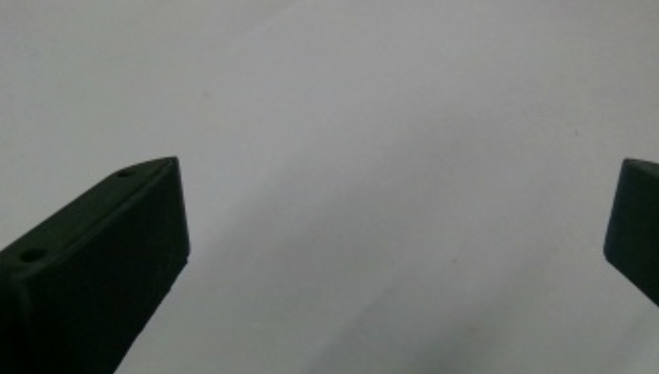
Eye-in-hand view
Query: Which object has the greater depth, point 297,361 or point 261,233?
A: point 297,361
B: point 261,233
Result: B
Query: Which is further off, point 281,166 or point 281,22?
A: point 281,166
B: point 281,22
Result: B
Query: Give me the depth of point 196,170.
A: 18.2 centimetres
B: 31.1 centimetres
C: 10.6 centimetres
Result: A
Query: Give the depth of point 399,76 relative to the camera.
A: 19.0 centimetres
B: 12.6 centimetres
Result: A
Query: How far into the scene is point 136,86, counting from the camera?
A: 39.7 centimetres
B: 75.0 centimetres
C: 21.0 centimetres
Result: C
Query: What's the straight distance from point 399,76 over to point 281,22?
A: 26.3 centimetres
B: 50.5 centimetres
C: 13.7 centimetres
D: 7.1 centimetres
Result: D
